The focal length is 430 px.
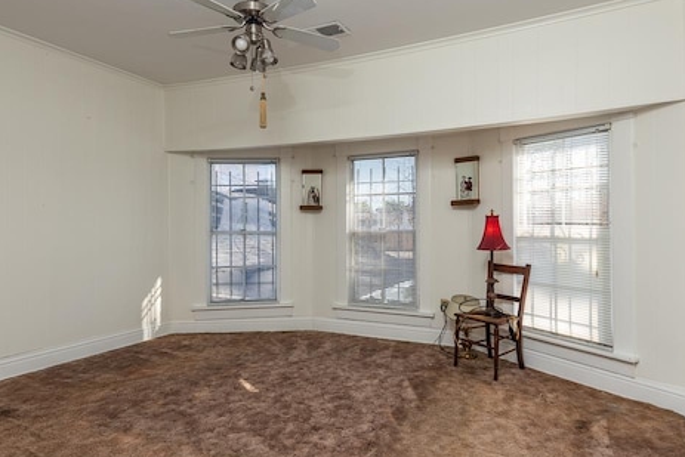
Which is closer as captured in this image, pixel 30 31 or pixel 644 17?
pixel 644 17

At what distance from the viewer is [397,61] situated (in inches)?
156

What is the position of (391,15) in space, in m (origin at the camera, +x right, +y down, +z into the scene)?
(0.38, -1.64, 3.38)

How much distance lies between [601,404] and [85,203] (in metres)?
4.82

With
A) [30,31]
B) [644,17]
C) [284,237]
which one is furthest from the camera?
[284,237]

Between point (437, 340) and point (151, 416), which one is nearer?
point (151, 416)

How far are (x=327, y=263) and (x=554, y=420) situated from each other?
9.89 ft

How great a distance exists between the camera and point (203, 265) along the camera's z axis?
5.17 metres

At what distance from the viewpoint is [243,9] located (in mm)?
2717

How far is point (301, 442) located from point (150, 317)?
123 inches

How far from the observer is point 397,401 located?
3.07 metres

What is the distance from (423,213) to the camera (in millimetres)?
4682

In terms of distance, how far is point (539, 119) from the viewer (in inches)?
134

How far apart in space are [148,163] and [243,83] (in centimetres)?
143

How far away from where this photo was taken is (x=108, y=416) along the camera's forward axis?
111 inches

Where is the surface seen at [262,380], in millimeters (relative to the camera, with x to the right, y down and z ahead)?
(-663, 1271, 3496)

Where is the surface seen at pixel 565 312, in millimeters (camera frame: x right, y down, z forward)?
(1888, 718, 3589)

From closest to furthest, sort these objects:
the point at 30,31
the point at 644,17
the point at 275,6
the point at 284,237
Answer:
the point at 275,6, the point at 644,17, the point at 30,31, the point at 284,237

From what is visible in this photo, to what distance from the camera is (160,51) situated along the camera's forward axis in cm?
406

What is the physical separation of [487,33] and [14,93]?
4.05m

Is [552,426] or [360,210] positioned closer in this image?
[552,426]

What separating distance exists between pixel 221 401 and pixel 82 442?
2.92 ft

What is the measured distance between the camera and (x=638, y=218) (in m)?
3.13
